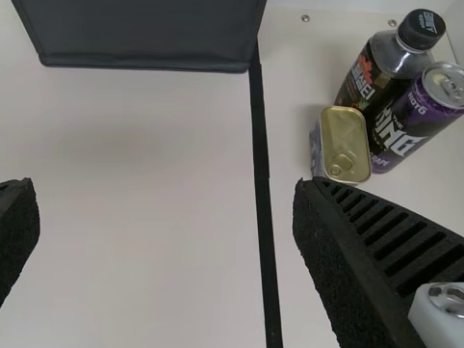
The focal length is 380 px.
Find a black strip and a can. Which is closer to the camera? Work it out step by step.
Black strip: at (257, 107), depth ≈ 51.4 cm
Can: at (444, 93), depth ≈ 35.4 cm
Comparison: 35.4 < 51.4
Answer: can
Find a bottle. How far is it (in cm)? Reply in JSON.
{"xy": [395, 56], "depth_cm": 39.4}
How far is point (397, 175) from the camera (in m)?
0.482
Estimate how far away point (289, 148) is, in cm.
49.0
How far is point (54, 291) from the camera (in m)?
0.403
